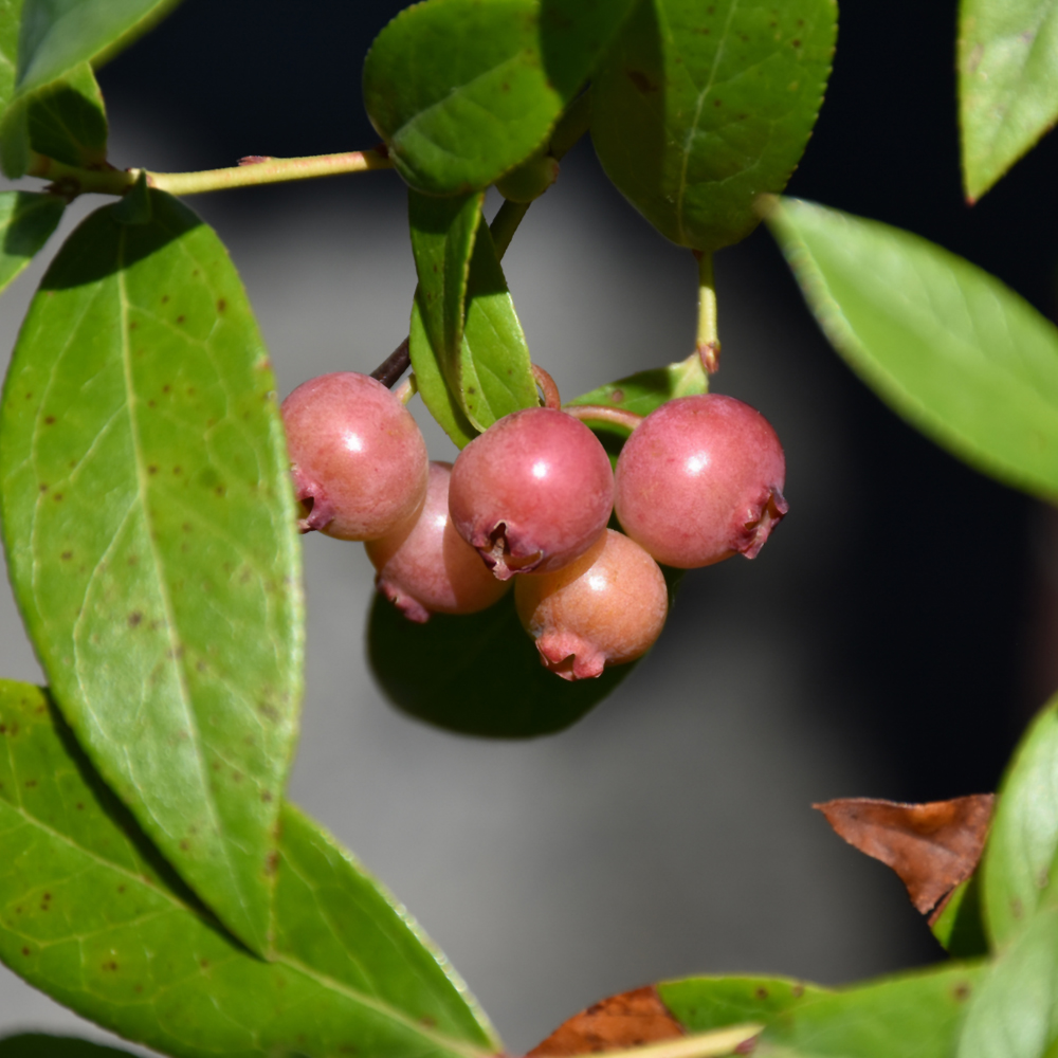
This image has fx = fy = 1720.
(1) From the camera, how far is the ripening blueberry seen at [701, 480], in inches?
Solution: 4.4
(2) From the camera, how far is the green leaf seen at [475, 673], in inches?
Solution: 5.7
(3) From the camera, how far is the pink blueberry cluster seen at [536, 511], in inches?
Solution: 4.2
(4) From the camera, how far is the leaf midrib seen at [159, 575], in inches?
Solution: 4.2
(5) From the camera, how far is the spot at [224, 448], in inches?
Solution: 4.1
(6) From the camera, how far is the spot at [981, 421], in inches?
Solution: 3.3
